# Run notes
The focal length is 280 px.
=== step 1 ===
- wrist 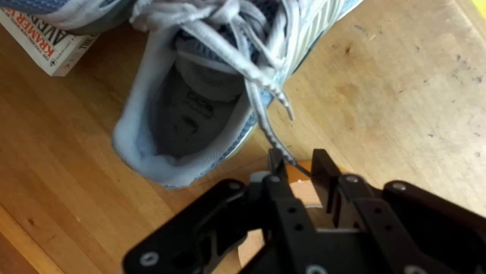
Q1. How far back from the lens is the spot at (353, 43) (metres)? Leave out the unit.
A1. 0.218

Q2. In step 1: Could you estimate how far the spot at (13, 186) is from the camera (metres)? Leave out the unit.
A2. 0.306

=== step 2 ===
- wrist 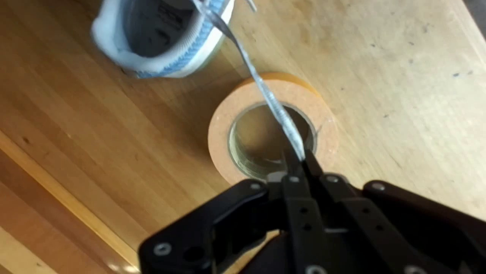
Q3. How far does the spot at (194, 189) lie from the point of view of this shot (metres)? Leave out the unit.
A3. 0.342

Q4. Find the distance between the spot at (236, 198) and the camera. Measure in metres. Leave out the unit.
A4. 0.111

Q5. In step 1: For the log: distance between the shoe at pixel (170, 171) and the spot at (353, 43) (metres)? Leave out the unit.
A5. 0.168

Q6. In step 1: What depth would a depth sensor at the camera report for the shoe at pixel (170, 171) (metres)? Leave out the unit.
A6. 0.158

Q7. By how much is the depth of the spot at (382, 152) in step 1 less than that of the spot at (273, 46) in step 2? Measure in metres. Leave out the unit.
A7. 0.038

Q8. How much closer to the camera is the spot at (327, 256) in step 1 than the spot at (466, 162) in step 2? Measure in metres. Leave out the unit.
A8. 0.210

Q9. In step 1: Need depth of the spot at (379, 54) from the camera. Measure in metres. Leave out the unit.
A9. 0.217

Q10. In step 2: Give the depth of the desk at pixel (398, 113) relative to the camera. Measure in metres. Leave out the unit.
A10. 0.279

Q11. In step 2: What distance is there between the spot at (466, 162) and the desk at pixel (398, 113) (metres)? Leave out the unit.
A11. 0.090

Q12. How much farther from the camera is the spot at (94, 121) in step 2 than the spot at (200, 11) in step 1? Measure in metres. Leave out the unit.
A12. 0.214

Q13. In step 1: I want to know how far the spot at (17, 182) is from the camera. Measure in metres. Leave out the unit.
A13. 0.304

